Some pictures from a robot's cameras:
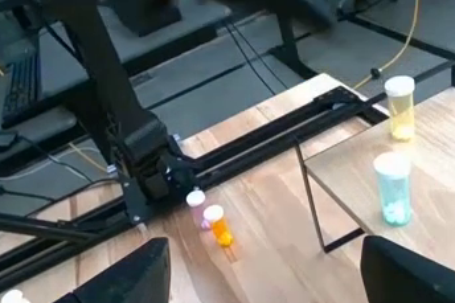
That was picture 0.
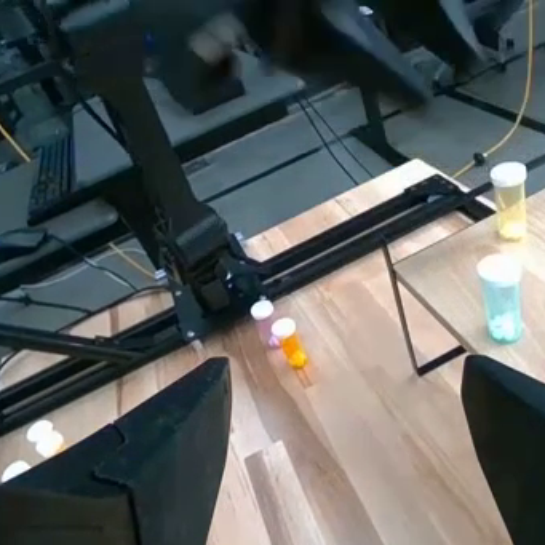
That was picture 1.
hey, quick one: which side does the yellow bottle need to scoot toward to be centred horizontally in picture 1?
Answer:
left
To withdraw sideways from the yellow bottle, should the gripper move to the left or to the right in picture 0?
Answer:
left
